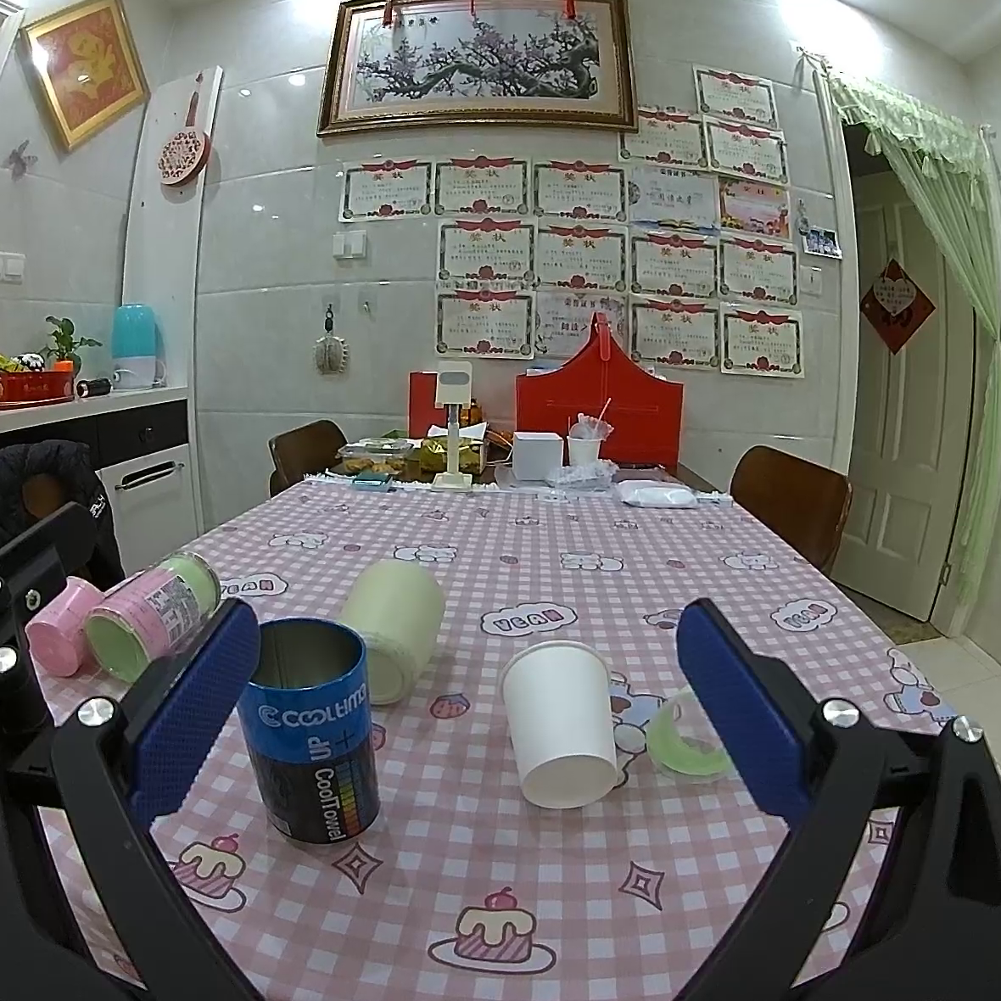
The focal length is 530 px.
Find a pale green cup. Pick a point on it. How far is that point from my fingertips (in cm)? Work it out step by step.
Where the fingertips would meet: pixel (470, 600), depth ≈ 12.9 cm
Pale green cup: pixel (397, 635), depth ≈ 33.6 cm
Forward = object depth − fingertip depth = 33.6 − 12.9 = 20.7 cm
Right of the fingertips ≈ -4.7 cm
Down from the fingertips ≈ 8.4 cm
Total distance = √(forward² + right² + down²) = √(20.7² + (-4.7)² + 8.4²) = 22.8 cm
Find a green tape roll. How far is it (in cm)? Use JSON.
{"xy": [684, 740], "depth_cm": 28.6}
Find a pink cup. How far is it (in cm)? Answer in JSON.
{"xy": [61, 638], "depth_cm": 29.8}
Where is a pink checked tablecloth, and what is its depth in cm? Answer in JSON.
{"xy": [553, 876], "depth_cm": 19.7}
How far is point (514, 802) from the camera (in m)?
0.253
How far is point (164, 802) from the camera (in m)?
0.063
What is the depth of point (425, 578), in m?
0.408
